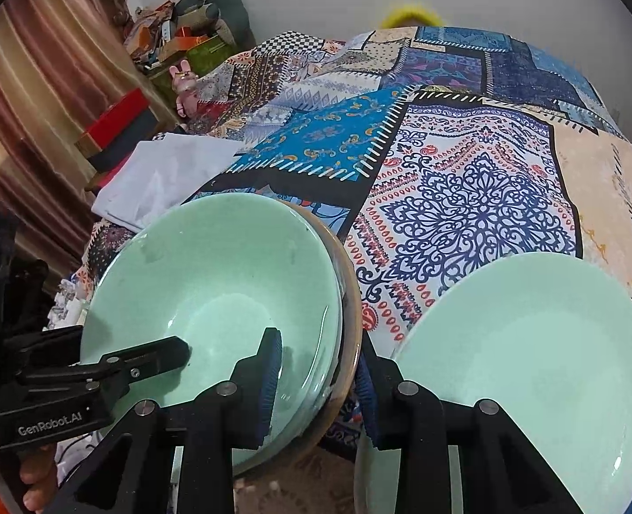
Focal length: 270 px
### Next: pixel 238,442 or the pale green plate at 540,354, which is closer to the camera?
It's pixel 238,442.

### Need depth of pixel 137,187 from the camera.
I'd say 54.9 cm.

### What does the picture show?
Black grippers are near pale green dishes on a patchwork-patterned cover, with a white folded cloth and assorted items behind.

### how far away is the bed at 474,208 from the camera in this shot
I'd say 16.2 cm.

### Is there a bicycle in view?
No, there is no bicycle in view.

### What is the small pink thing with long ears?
It is a toy that looks like a rabbit.

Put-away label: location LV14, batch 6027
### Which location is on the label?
LV14

